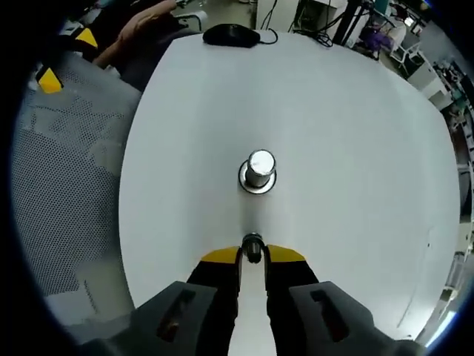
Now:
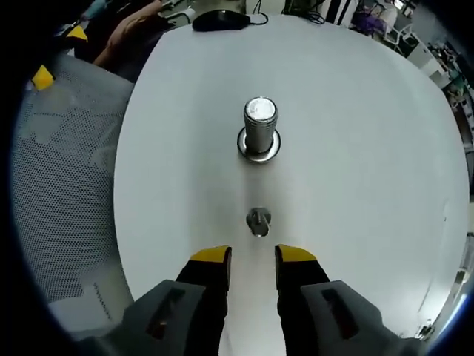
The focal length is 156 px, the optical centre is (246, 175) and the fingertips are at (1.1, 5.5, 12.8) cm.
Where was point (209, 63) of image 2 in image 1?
[216, 83]
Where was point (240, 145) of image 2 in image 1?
[240, 177]
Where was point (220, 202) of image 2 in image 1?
[218, 220]
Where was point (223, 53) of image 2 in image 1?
[231, 72]
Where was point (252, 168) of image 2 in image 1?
[249, 198]
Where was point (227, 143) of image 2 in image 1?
[228, 170]
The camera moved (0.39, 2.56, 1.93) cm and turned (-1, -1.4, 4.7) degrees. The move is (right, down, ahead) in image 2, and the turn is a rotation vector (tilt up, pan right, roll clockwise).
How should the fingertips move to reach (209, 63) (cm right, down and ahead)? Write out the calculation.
Match in image 1: (216, 83)
Lens distortion: too large to triangulate
Depth ≈ 17.3 cm
Right of the camera ≈ -5.2 cm
Down from the camera ≈ -15.8 cm
From the fingertips = (right, down, depth) − fingertips = (-5.2, -15.8, 17.3) − (1.1, 5.5, 12.8) = (-6.3, -21.3, 4.5) cm
Between the fingers? no
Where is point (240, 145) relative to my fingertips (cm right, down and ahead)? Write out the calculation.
Match in image 1: (240, 177)
Lens distortion: small
Corrected for the turn = (240, 177) rotated by (1, 1.4, -4.7) degrees = (244, 175)
Parallax in y = 175 − 145 = 30 px
Pixels from centre = 175 − 175 = 0 px
Depth = (focal length × move down − pixels from centre × move ahead) / parallax = (156 × 2.56 − 0 × 1.93) / 30 = (399.36 − 0) / 30 = 399.36 / 30 = 13.3 cm
Right of the camera = (x − centre x) × depth / focal length = (240 − 246) × 13.3 / 156 = -0.5 cm
Down from the camera = (y − centre y) × depth / focal length = (145 − 175) × 13.3 / 156 = -2.6 cm
From the fingertips = (right, down, depth) − fingertips = (-0.5, -2.6, 13.3) − (1.1, 5.5, 12.8) = (-1.6, -8.1, 0.5) cm
Between the fingers? no
